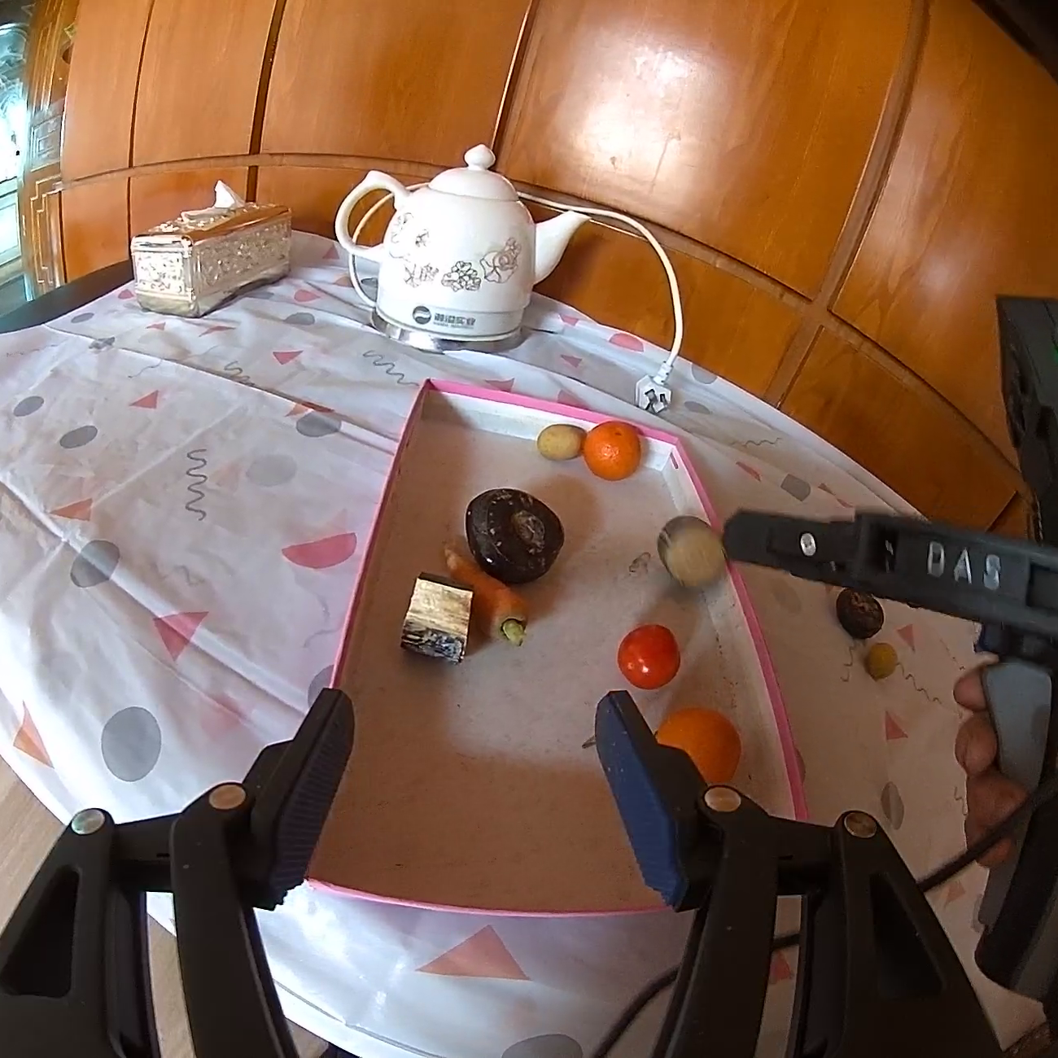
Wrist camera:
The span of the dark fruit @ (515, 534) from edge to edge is 4.8 centimeters.
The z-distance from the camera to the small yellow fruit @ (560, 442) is 31.4 centimeters.
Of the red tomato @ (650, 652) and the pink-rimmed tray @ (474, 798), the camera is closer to the pink-rimmed tray.
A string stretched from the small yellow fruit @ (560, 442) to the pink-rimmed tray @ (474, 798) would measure 22.7 centimeters.
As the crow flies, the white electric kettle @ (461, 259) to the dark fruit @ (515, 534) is 28.0 centimeters.
